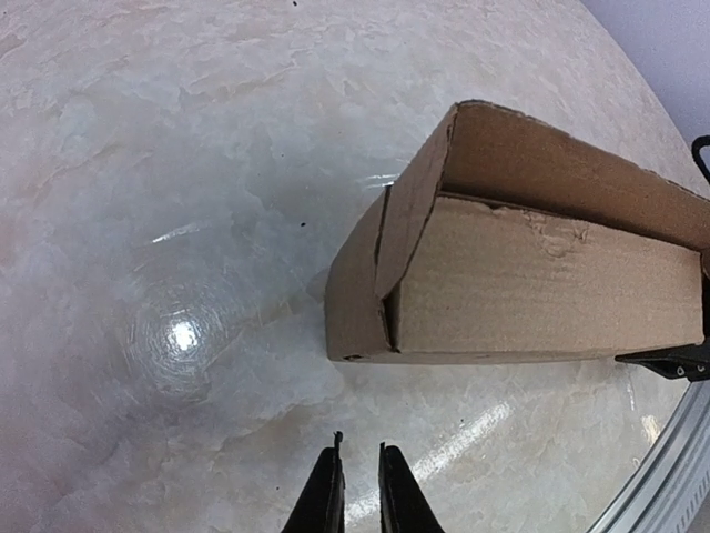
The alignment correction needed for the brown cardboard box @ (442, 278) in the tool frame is 0.024m to the right and 0.035m up.
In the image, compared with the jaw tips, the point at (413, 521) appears lower.
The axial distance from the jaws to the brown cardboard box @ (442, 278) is 0.037m.
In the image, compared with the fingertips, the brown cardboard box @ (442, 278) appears higher.
